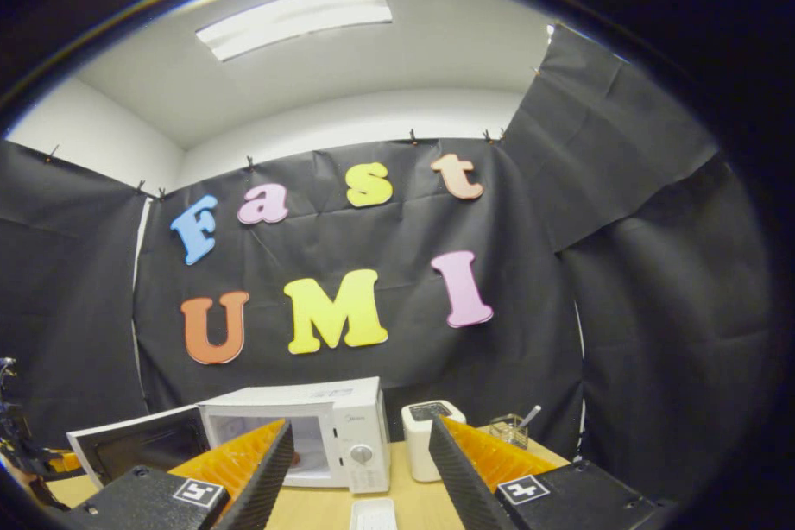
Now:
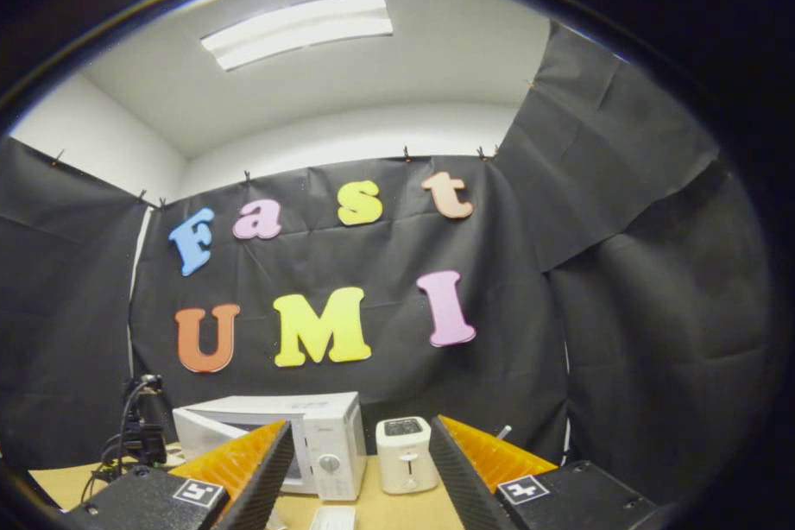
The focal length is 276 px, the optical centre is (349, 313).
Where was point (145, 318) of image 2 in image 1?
[150, 311]
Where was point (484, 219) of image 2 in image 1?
[495, 200]
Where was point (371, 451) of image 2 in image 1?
[397, 437]
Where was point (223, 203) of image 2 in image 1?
[225, 190]
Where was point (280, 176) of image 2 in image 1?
[284, 160]
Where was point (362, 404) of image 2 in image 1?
[384, 389]
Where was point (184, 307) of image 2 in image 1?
[190, 297]
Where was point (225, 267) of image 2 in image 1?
[231, 254]
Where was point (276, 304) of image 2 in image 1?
[287, 289]
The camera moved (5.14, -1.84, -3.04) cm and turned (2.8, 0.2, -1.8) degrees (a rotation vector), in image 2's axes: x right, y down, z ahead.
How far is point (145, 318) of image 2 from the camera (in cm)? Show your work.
In image 1: (150, 311)
Lens distortion: too large to triangulate
Estimated depth ≈ 108.4 cm
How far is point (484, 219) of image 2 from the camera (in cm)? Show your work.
In image 1: (495, 200)
Lens distortion: too large to triangulate
Estimated depth ≈ 99.7 cm
